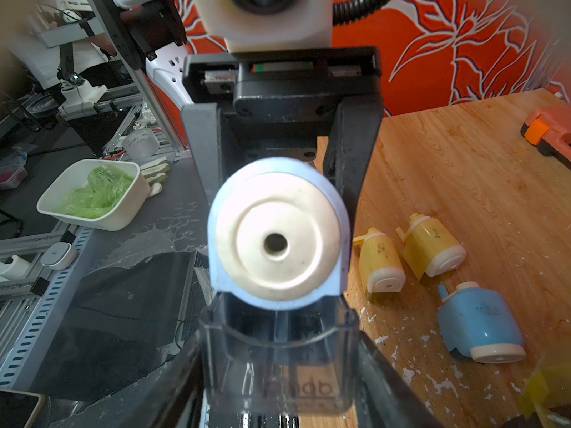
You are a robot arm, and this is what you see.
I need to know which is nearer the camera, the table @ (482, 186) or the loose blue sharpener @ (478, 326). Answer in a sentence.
Comparing the table @ (482, 186) and the loose blue sharpener @ (478, 326), the smaller distance from the camera belongs to the loose blue sharpener.

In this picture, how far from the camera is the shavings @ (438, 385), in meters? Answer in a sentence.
The z-distance from the camera to the shavings @ (438, 385) is 0.304 m.

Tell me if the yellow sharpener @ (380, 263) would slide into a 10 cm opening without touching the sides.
Yes

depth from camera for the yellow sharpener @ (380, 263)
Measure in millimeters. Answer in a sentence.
The camera sees the yellow sharpener @ (380, 263) at a depth of 326 mm.

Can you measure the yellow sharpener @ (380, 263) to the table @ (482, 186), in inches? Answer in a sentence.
A string stretched from the yellow sharpener @ (380, 263) to the table @ (482, 186) would measure 12.8 in.

